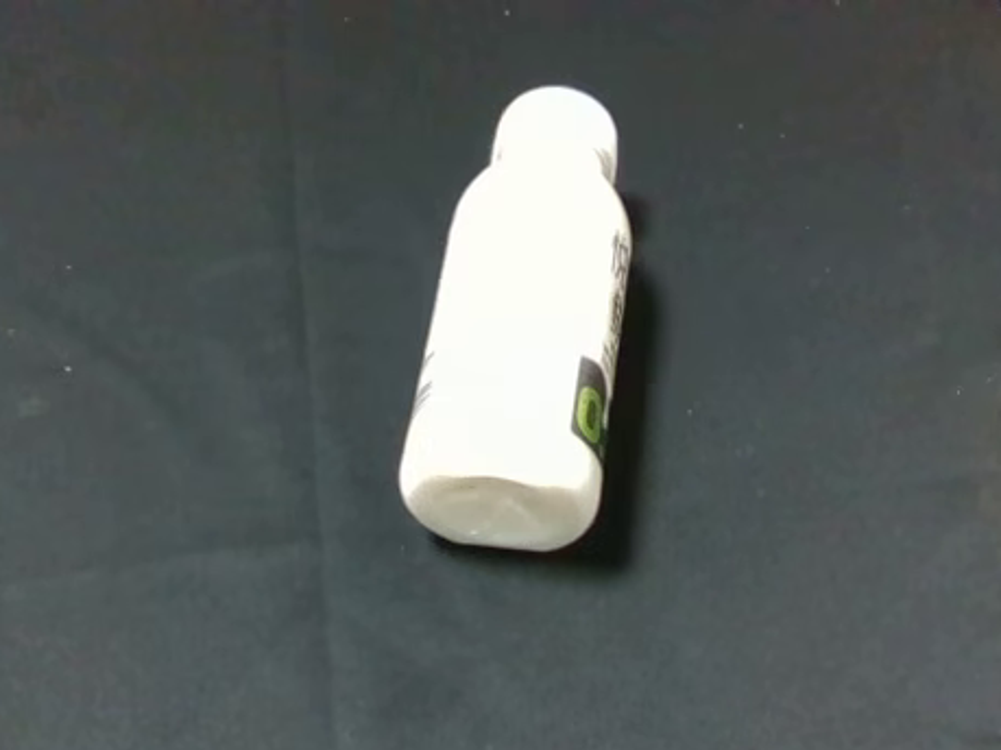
<question>Teleop here, how wide is the bottle so I can set the jaws?
A: 2.8 cm
B: 5.4 cm
C: 1.4 cm</question>
<answer>B</answer>
<question>From the camera, how far is the bottle?
A: 18.9 cm
B: 35.6 cm</question>
<answer>B</answer>
